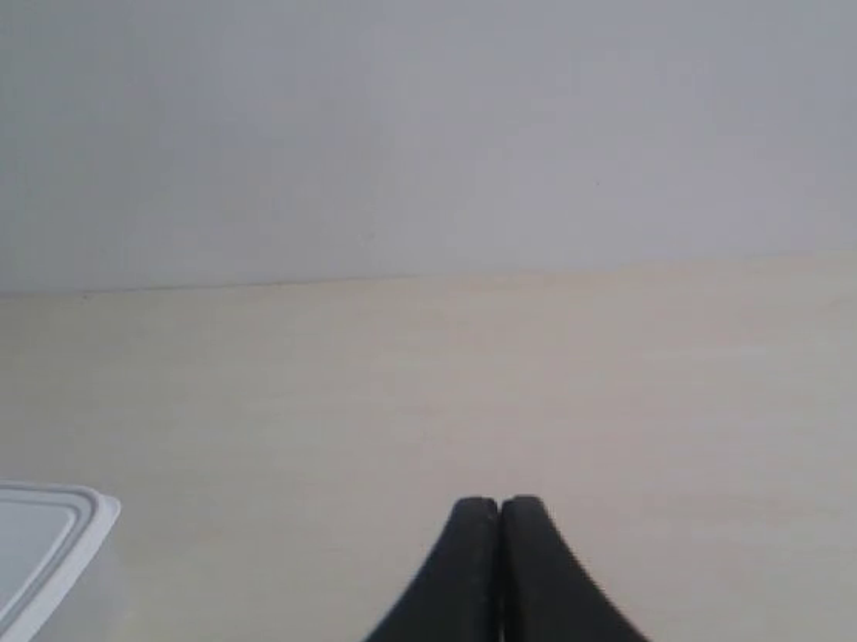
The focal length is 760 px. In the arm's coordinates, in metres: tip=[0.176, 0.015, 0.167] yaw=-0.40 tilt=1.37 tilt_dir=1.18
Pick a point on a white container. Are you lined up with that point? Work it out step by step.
White container: pixel (48, 562)
Going straight down, the gripper lands: below the picture
Error right in the picture ≈ -0.194 m
Error up in the picture ≈ 0.144 m
Picture right, in the arm's axes = (cos(yaw), sin(yaw)) = (cos(-0.40), sin(-0.40)) = (0.921, -0.389)
Picture up, in the arm's axes = (-sin(yaw), cos(yaw)) = (0.389, 0.921)
Move = error right · picture right + error up · picture up = -0.194 · (0.921, -0.389) + 0.144 · (0.389, 0.921) = (-0.123, 0.208) m
Target = tip + move = (0.176, 0.015) + (-0.123, 0.208) = (0.053, 0.223) m
Distance to move = √((-0.123)² + 0.208²) = 0.242 m
Lined up (within 0.02 m)? 0.242 ≥ 0.02, so no
